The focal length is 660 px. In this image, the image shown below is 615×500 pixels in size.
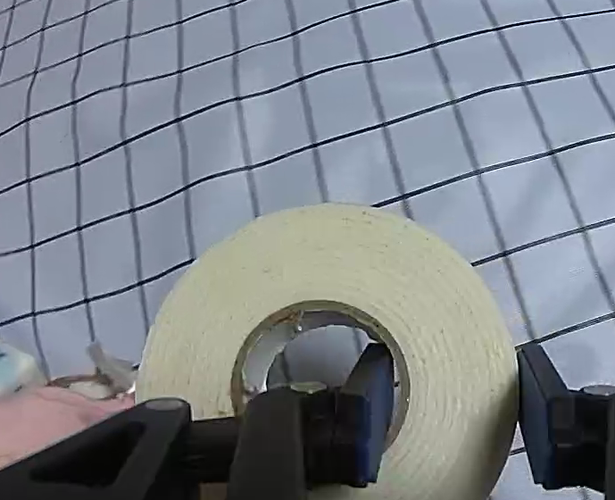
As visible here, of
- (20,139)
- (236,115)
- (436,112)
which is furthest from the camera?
(20,139)

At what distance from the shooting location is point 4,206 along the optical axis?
369 mm

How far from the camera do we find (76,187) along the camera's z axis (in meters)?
0.359

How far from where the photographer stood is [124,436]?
0.092 meters

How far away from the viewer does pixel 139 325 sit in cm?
32.2

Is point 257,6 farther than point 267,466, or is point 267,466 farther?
point 257,6

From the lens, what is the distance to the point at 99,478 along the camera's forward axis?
0.088m

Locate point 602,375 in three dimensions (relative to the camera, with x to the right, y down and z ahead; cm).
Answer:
(11.2, 5.0, 23.7)

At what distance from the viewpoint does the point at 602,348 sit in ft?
0.792

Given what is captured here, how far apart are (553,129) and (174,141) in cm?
19.3

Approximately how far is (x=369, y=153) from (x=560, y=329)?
121mm

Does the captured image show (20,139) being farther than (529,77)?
Yes

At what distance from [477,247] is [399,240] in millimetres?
141

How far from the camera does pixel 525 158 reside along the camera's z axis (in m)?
0.283

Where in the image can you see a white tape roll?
(334, 360)

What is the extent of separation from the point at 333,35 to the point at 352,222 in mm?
226

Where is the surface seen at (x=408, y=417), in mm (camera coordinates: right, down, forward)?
(19, 34, 130)

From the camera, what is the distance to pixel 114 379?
10.96 inches
